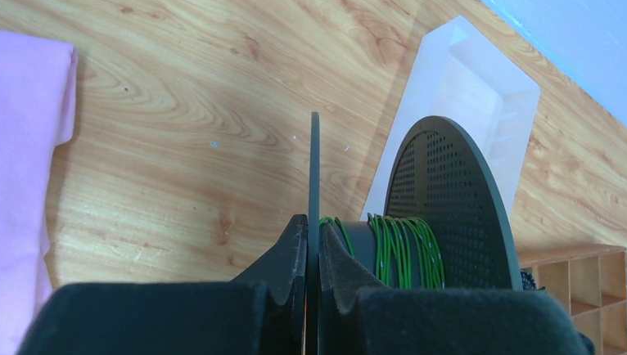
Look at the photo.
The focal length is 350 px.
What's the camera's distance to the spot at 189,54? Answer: Approximately 32.9 centimetres
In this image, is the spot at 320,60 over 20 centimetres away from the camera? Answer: Yes
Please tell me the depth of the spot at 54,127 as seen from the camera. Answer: Approximately 25.0 centimetres
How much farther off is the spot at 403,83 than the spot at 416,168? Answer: Approximately 24.6 centimetres
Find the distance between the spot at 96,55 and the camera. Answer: Approximately 29.5 centimetres
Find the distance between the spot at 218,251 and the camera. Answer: Approximately 33.2 centimetres
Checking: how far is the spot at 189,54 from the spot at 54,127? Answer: Approximately 13.1 centimetres
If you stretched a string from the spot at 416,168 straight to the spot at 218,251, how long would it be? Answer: Approximately 21.3 centimetres
